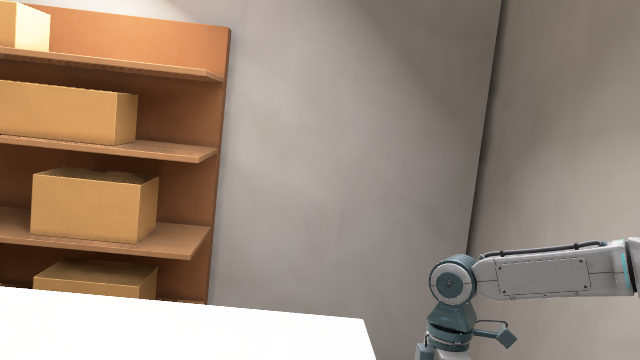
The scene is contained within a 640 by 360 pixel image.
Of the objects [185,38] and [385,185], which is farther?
[385,185]

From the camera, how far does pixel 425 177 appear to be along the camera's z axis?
131.66 inches

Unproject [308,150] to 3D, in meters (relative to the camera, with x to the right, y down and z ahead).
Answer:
(-0.067, -0.171, 3.296)

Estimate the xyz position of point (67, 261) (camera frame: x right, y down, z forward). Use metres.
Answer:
(-1.275, 0.411, 2.872)

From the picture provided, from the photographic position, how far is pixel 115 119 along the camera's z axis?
253.4 centimetres

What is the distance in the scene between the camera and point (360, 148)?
3307 millimetres

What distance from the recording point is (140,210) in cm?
261.3

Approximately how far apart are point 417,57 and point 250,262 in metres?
1.537

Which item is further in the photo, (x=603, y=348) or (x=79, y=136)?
(x=79, y=136)

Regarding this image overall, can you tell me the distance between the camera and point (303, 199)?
10.923ft

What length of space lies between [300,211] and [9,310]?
1.709 meters

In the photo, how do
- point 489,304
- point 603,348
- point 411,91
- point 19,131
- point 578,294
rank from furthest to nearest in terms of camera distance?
point 411,91, point 489,304, point 19,131, point 603,348, point 578,294

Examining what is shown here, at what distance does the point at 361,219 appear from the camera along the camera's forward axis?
335.8 centimetres

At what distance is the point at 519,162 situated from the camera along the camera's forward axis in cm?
282.3

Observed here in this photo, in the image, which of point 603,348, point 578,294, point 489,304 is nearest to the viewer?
point 578,294

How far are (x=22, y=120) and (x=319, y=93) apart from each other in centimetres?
152.6

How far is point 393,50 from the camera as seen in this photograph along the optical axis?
3248 millimetres

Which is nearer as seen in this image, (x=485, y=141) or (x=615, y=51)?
(x=615, y=51)

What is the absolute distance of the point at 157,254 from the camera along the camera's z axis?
254.2 centimetres

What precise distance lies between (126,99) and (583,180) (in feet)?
6.600

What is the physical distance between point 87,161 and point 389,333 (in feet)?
6.587

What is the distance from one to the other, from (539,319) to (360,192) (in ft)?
4.125

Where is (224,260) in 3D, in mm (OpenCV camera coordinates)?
(-563, 474, 3353)
